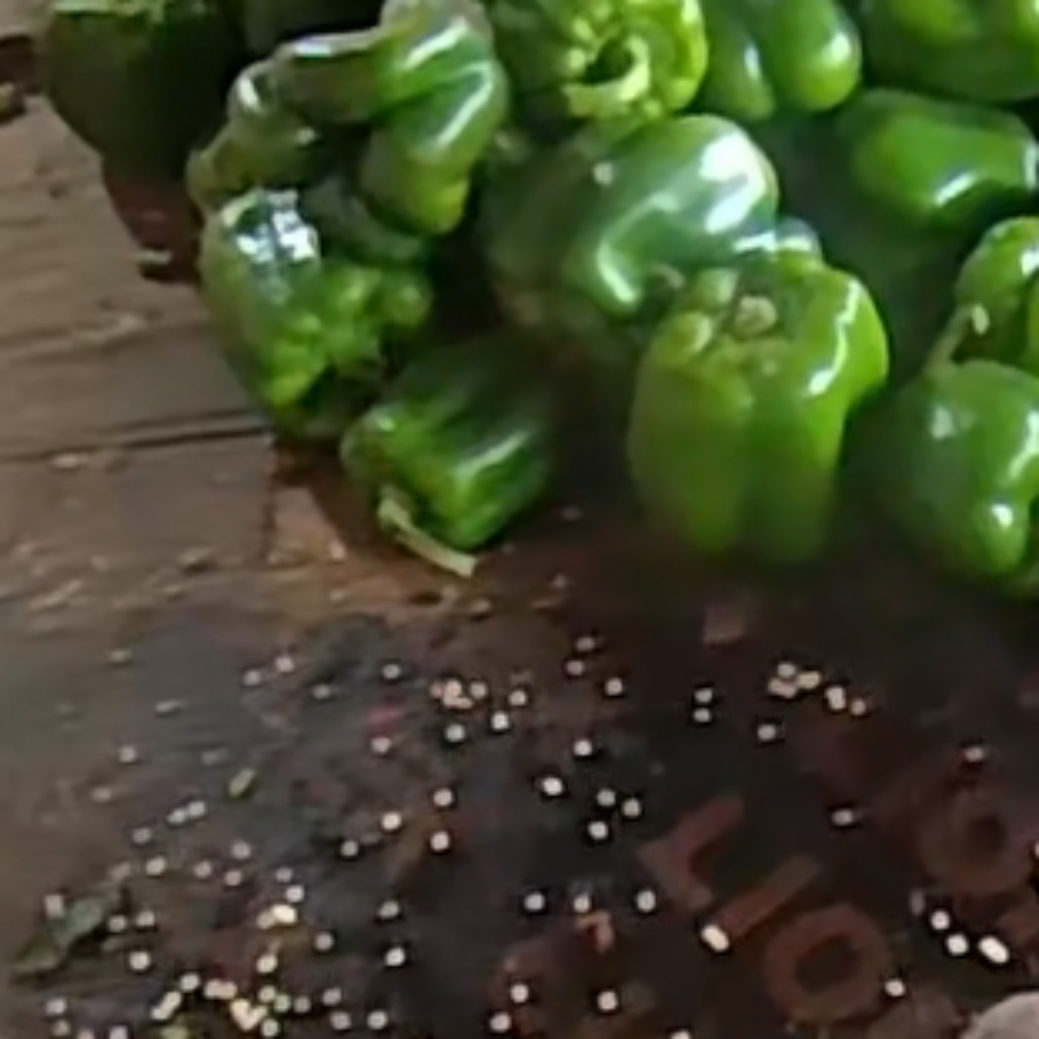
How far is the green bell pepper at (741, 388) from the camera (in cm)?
68.6
